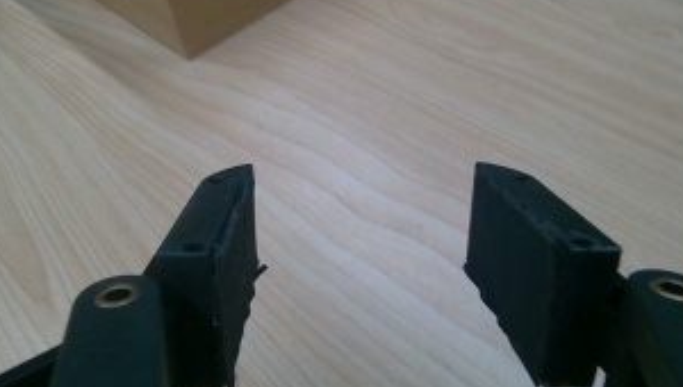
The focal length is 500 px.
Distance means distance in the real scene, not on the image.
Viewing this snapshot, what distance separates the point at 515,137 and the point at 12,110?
0.25m

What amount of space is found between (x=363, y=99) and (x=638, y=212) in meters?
0.12

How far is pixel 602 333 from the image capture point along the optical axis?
2.96 inches

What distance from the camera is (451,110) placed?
233mm

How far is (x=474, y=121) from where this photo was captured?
0.23m

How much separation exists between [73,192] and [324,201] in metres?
0.11

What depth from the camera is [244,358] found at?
0.17 metres

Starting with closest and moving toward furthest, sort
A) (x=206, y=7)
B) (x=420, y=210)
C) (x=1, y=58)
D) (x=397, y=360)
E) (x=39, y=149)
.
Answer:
(x=397, y=360), (x=420, y=210), (x=39, y=149), (x=206, y=7), (x=1, y=58)

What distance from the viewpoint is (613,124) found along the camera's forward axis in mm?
222

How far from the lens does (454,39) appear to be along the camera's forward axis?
266mm

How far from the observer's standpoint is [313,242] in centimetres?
19.2

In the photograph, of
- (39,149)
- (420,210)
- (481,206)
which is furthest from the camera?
(39,149)

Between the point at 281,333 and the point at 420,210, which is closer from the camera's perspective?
the point at 281,333

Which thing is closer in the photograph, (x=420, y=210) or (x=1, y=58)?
(x=420, y=210)

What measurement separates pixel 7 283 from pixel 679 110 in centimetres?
29.3

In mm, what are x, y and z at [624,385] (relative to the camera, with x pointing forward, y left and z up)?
(70, -38, -26)

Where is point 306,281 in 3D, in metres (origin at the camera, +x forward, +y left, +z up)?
(0.182, 0.013, -0.032)

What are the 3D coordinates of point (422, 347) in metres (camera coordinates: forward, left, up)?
(0.166, -0.026, -0.050)

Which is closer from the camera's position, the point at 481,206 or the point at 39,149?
the point at 481,206

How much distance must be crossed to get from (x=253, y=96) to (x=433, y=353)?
0.15m

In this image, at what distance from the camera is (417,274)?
18.2 cm

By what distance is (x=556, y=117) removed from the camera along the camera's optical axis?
0.744ft

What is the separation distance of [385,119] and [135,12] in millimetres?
165
